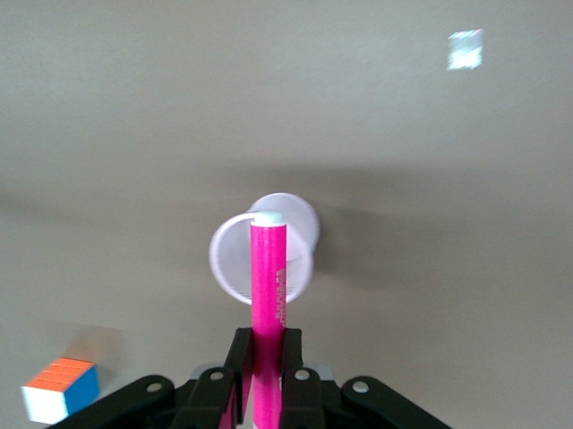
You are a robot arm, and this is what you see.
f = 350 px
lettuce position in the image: not in view
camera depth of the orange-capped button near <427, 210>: not found
camera-to-colored puzzle cube distance: 47.2 cm
lens-to-point <490, 96> distance: 31.5 cm
spatial distance point <90, 172> to point <208, 357>: 28.3 cm
depth reading for the pink marker near <268, 286>: 14.4 cm
